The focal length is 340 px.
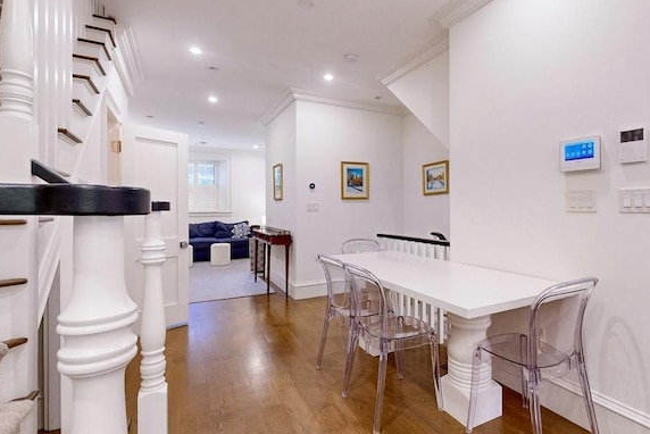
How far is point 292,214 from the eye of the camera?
177 inches

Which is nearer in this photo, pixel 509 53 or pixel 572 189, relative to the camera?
pixel 572 189

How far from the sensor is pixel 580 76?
5.87 feet

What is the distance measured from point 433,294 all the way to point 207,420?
4.76ft

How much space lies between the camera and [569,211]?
72.6 inches

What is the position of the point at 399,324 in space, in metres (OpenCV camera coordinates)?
(0.48, 0.68, 2.11)

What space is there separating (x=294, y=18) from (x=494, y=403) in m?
3.08

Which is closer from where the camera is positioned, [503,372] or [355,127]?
[503,372]

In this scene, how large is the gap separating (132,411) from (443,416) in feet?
5.86

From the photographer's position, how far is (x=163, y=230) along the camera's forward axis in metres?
3.33

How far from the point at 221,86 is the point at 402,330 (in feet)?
12.1

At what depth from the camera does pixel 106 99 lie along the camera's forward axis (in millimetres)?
2818

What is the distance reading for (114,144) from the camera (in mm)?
3231

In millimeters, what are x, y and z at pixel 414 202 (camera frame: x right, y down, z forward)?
(1306, -205, 4868)

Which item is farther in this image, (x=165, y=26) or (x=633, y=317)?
(x=165, y=26)

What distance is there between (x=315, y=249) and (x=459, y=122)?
2474mm

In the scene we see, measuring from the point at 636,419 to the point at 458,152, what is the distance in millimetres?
1863

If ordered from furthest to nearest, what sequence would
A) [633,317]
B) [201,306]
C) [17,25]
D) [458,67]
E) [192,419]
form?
[201,306]
[458,67]
[192,419]
[633,317]
[17,25]

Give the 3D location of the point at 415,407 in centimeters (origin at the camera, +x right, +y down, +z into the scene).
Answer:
(55, 115, 199)

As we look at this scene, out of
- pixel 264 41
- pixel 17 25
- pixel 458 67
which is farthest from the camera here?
pixel 264 41

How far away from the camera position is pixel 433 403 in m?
2.02

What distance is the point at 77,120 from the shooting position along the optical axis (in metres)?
2.14

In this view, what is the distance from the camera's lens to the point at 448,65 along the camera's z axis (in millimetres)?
3128
